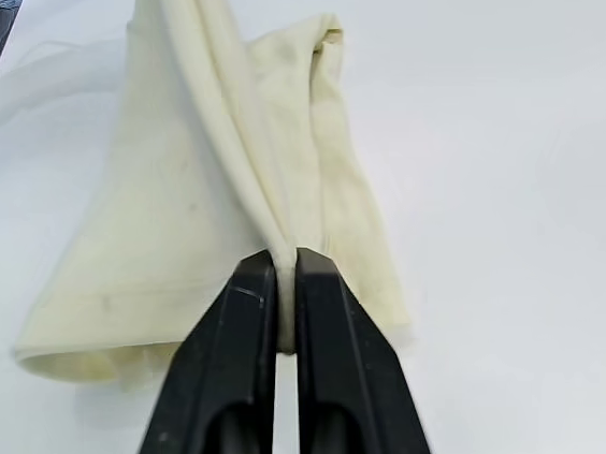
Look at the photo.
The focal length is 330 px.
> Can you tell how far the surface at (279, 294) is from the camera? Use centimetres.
~8.1 centimetres
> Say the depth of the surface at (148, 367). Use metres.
~0.143 metres
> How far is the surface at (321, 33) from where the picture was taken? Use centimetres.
~22.6 centimetres
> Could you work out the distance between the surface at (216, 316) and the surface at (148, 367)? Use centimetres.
~10.5 centimetres
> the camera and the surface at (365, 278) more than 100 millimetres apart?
Yes
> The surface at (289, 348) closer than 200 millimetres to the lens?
Yes
